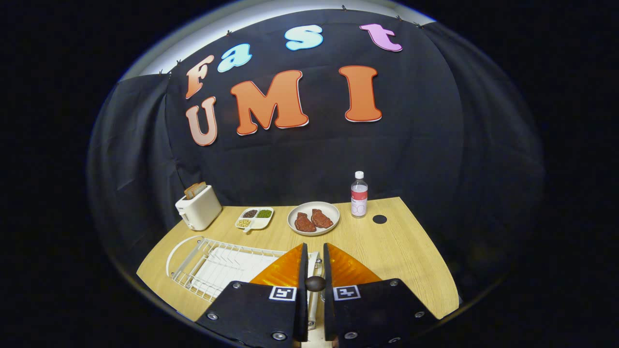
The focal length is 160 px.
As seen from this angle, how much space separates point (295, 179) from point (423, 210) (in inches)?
26.89

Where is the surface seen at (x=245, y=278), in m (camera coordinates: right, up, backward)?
(-0.181, -0.297, -0.312)

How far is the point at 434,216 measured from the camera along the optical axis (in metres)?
0.669

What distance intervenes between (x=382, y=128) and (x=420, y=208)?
1.642 ft

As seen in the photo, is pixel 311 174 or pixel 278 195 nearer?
pixel 311 174

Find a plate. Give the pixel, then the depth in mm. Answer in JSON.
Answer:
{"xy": [313, 218], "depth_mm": 550}

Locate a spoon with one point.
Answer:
[315,283]

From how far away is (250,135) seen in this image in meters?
0.652

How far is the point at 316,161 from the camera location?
0.661 metres

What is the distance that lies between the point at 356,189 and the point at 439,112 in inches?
22.04

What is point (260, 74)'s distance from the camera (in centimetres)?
51.1

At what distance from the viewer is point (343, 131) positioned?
586 millimetres

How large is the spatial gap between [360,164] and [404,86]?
17.32 inches

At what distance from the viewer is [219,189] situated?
849 mm

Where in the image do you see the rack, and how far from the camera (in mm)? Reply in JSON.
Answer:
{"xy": [213, 263], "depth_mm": 351}

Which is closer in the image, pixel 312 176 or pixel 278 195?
pixel 312 176

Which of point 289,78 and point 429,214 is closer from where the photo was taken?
point 289,78

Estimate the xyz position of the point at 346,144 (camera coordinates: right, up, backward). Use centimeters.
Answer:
(13.2, 16.3, -61.0)

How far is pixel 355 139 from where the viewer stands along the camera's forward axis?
1.948ft

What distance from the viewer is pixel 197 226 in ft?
1.646
